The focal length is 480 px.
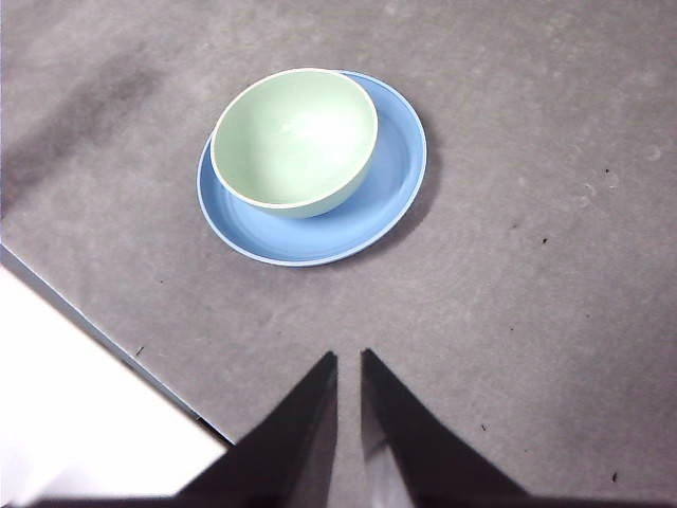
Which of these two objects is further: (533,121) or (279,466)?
(533,121)

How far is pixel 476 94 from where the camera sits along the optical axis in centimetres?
43.6

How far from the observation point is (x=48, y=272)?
1.405ft

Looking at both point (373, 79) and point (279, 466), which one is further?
point (373, 79)

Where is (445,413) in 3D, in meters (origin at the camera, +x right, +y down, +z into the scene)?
(0.067, 0.109, 0.325)

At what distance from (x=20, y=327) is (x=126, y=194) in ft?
0.477

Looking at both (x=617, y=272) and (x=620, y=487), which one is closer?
(x=620, y=487)

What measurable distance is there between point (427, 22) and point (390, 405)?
478mm

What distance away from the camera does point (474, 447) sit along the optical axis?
1.030ft

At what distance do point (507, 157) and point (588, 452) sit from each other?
0.756 ft

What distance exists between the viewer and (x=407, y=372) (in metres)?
0.340

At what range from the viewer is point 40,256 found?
0.437 m

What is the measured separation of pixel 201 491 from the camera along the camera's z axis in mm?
67

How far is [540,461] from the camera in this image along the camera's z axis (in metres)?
0.305

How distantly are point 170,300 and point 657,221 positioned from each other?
1.266 ft

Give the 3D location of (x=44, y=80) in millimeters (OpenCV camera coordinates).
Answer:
(-341, -194, 541)

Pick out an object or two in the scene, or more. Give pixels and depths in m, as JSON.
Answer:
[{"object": "plate", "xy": [349, 229], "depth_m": 0.391}, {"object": "bowl", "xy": [294, 137], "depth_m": 0.431}, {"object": "table", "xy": [551, 318], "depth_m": 0.342}]

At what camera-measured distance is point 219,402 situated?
353mm
